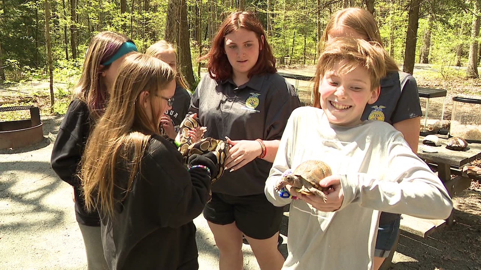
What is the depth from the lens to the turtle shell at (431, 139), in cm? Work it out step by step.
Edges: (422, 140), (441, 143)
Real size across the view ~ 28.8 cm
Size in the image = sqrt((441 - 422)**2 + (143 - 140)**2) = 19 px
Focal length ~ 330 px
Distance = focal length * real size / size in the image = 330 * 28.8 / 19 = 500.2 cm
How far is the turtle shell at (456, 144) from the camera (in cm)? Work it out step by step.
Edges: (446, 142), (467, 145)
Real size across the view ~ 30.0 cm
Size in the image = sqrt((467 - 446)**2 + (145 - 142)**2) = 21 px
Distance = focal length * real size / size in the image = 330 * 30.0 / 21 = 471.4 cm
